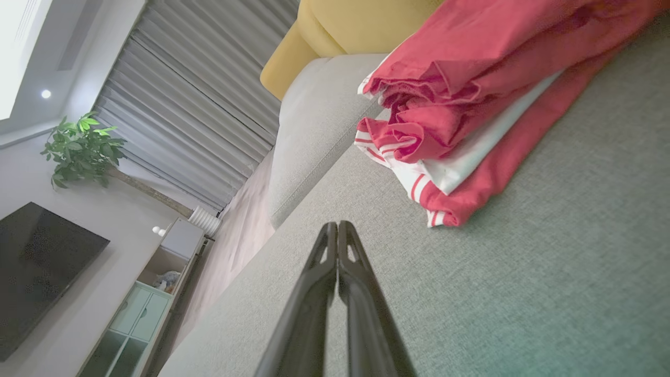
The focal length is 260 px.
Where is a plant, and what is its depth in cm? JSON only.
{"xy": [81, 147], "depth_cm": 257.0}
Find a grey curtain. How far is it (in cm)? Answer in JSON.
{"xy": [183, 104], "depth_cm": 330.4}
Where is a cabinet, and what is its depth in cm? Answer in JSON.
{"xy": [152, 293], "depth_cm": 210.8}
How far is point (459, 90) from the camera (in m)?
0.15
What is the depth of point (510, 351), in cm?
11.5
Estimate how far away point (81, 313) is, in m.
1.95
